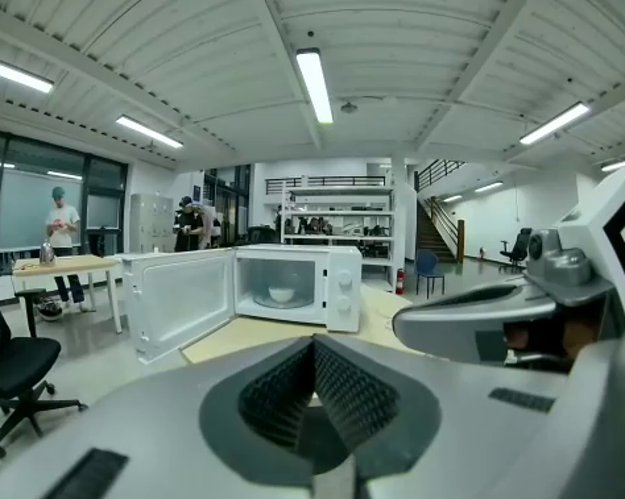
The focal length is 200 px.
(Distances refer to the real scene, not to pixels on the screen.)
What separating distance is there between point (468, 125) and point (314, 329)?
12.649 feet

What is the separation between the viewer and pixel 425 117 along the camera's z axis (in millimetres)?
2497

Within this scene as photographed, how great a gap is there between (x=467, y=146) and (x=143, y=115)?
5.755 meters

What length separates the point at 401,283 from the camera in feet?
11.367

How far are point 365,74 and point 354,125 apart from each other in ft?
3.926

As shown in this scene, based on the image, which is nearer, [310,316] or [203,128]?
[310,316]

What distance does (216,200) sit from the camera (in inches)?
190.98

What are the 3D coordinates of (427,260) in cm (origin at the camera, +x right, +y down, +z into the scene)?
(211.3, 21.0, 337.0)

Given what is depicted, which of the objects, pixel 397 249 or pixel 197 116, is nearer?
pixel 197 116

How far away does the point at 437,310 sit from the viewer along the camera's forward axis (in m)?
0.118

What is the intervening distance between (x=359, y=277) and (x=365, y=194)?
3248 mm

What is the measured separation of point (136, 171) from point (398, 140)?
5385 millimetres

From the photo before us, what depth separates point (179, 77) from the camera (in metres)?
1.591

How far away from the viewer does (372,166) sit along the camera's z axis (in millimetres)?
4386

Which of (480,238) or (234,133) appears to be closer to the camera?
(234,133)

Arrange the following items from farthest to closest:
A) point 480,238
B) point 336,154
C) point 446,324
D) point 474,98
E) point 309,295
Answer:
point 480,238
point 336,154
point 474,98
point 309,295
point 446,324

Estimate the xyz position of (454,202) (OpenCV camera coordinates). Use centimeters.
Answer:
(427.2, -139.1, 517.3)

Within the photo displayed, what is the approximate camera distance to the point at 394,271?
349.9 cm

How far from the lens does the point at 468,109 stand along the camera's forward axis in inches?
79.84

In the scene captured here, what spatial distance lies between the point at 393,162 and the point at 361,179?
1.065 metres

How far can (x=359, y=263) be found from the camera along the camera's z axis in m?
0.560

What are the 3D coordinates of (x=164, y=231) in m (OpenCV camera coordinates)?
(-3.210, -0.370, 3.726)

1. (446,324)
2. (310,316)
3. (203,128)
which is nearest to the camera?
(446,324)
